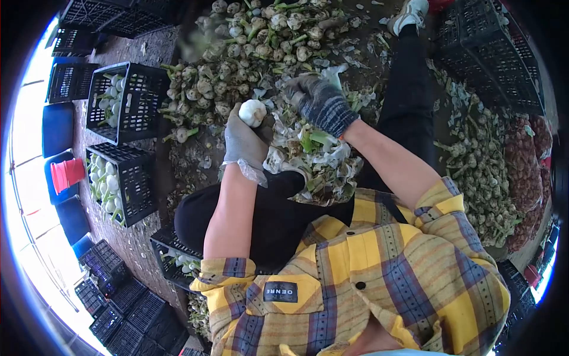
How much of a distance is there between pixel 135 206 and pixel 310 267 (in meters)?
0.793

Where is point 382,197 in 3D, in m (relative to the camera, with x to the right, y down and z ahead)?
(0.209, 0.045, 0.353)

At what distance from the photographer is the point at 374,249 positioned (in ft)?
0.689

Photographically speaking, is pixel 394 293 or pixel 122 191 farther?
pixel 122 191

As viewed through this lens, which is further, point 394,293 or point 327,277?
point 327,277

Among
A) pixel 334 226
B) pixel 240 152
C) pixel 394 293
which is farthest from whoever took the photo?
pixel 334 226

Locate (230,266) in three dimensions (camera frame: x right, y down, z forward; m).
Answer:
(-0.085, 0.137, 0.245)

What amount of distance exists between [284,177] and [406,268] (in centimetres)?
38.1

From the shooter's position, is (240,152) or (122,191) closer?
(240,152)

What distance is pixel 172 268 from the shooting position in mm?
769

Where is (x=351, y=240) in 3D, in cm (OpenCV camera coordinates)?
(9.6, 9.4, 24.4)

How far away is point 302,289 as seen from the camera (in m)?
0.202

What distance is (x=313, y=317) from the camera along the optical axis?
17.1 cm

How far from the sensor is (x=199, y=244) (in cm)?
29.7

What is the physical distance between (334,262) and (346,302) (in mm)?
68

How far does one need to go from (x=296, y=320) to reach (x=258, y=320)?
0.156ft

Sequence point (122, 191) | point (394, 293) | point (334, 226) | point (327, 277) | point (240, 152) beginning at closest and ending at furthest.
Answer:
point (394, 293), point (327, 277), point (240, 152), point (334, 226), point (122, 191)

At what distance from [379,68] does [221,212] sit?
27.80 inches

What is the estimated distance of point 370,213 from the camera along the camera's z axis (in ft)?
1.070

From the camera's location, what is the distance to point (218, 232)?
0.849 ft

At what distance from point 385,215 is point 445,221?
0.488ft

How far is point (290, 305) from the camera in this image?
0.184 metres

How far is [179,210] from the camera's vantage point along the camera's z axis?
0.290m
